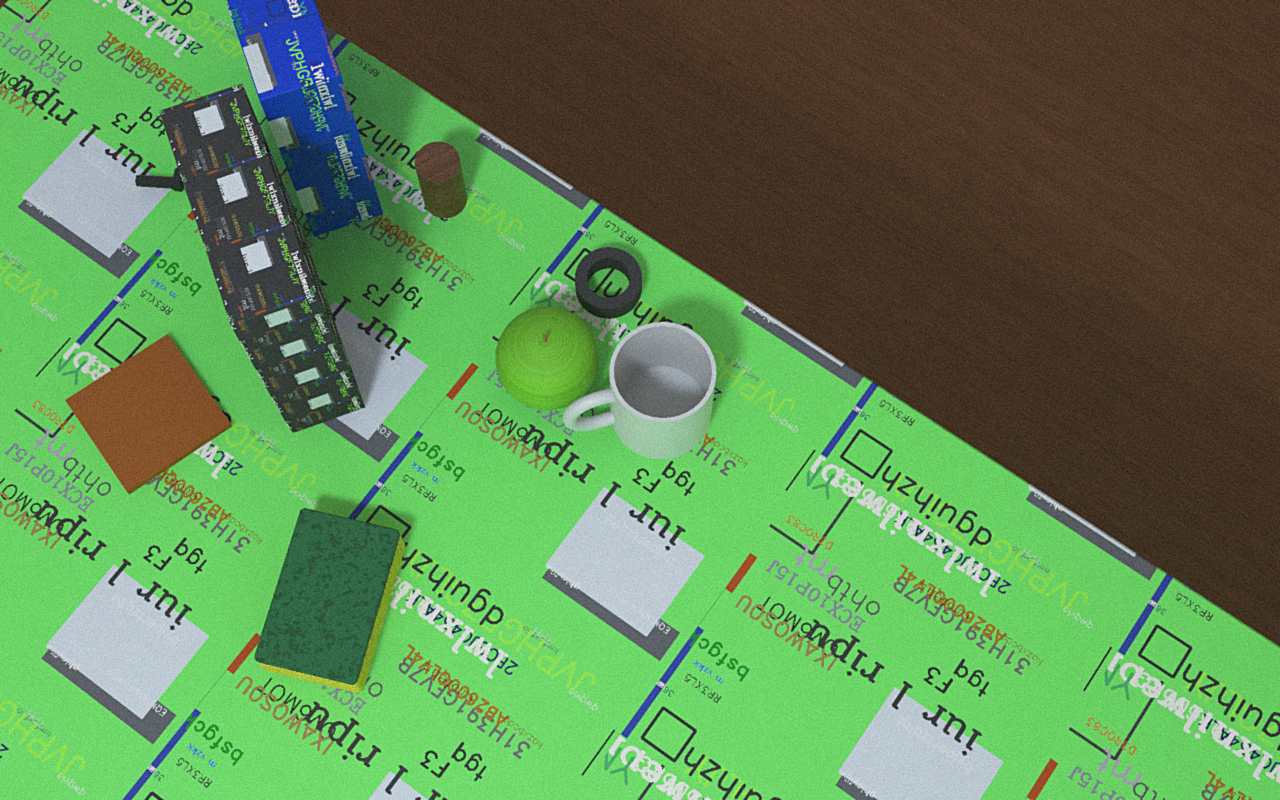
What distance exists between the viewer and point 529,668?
122.5 centimetres

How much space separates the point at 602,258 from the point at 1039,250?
1.100 meters

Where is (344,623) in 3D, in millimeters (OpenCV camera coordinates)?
(-202, 152, 1199)

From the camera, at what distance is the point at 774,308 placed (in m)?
2.234

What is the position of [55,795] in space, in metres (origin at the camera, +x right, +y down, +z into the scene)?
(-0.397, 0.269, 1.195)

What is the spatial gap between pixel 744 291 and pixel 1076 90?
535mm

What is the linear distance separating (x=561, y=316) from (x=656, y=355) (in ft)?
0.257

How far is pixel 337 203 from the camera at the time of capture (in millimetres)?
1301

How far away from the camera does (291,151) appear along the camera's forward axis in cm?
121.1

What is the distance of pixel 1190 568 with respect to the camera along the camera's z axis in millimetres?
2122

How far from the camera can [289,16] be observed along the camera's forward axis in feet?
3.809

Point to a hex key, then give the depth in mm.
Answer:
(161,181), 1342 mm

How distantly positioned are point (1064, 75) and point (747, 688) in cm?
138.6

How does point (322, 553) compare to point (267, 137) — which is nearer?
point (322, 553)

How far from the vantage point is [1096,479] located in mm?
2159

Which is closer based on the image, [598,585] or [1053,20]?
[598,585]

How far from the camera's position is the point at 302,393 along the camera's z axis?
1.223 meters
